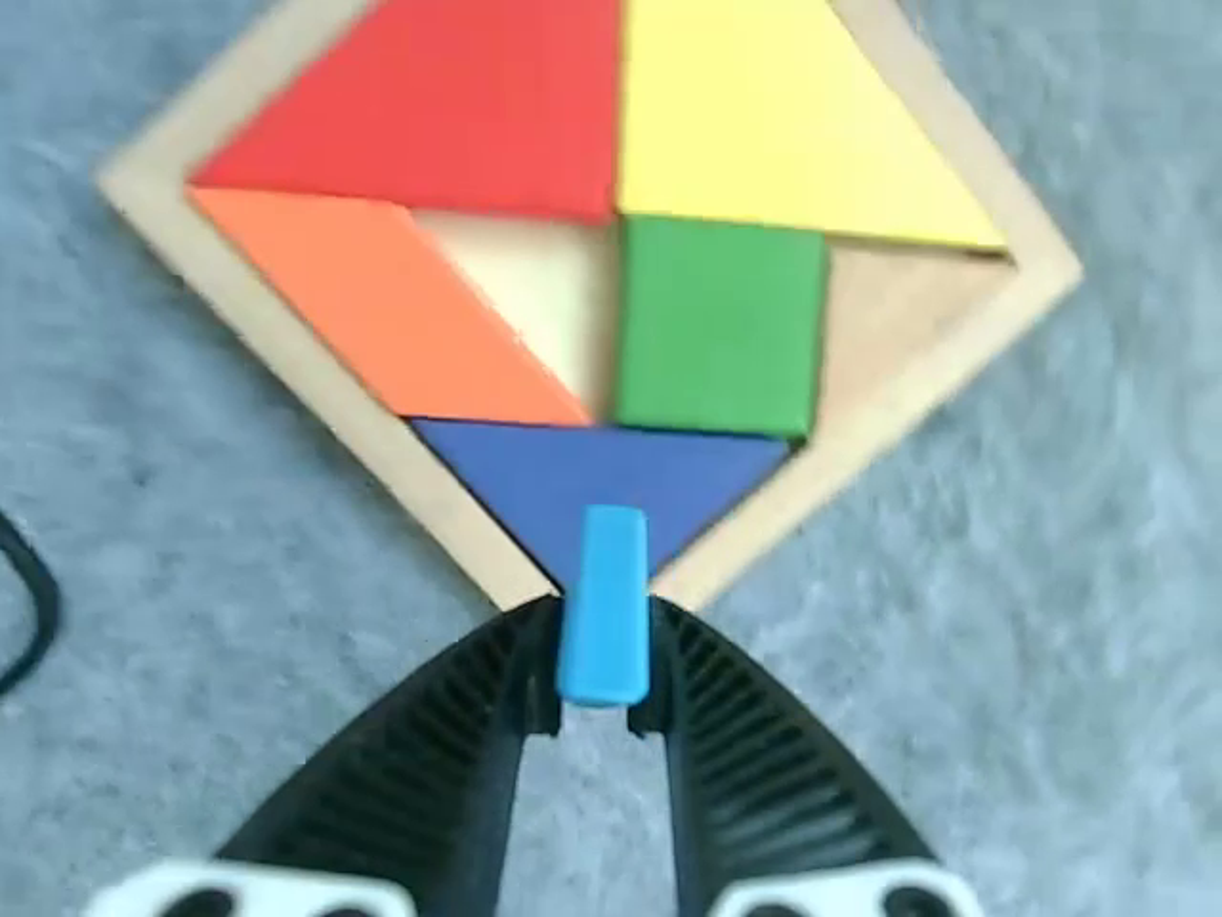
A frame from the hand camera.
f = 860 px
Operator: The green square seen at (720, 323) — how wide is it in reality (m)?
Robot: around 0.035 metres
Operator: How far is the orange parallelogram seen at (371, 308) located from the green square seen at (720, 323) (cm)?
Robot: around 5.9 centimetres
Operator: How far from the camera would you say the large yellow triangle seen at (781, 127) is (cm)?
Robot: around 14.4 centimetres
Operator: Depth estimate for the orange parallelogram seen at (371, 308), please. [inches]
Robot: around 5.7 inches
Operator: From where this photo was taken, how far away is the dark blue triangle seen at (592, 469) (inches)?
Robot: around 6.0 inches
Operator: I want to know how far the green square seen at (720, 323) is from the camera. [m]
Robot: around 0.149 metres
